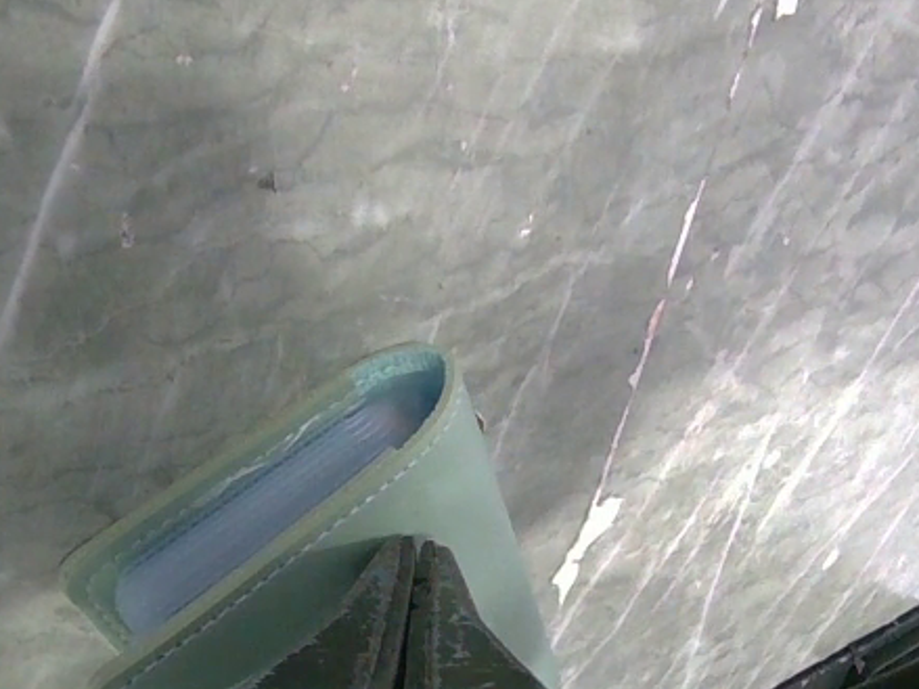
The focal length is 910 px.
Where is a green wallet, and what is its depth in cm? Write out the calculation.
Location: (214, 579)
Edges: (106, 634), (506, 510)
Size in pixels = √((506 − 106)² + (634 − 510)²) = 419 px
Real size ≈ 7.3 cm
Distance from the camera = focal length × real size ÷ size in pixels = 910 × 7.3 ÷ 419 = 15.9 cm
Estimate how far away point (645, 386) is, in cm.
22.2
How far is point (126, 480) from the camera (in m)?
0.142
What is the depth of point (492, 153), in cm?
15.6
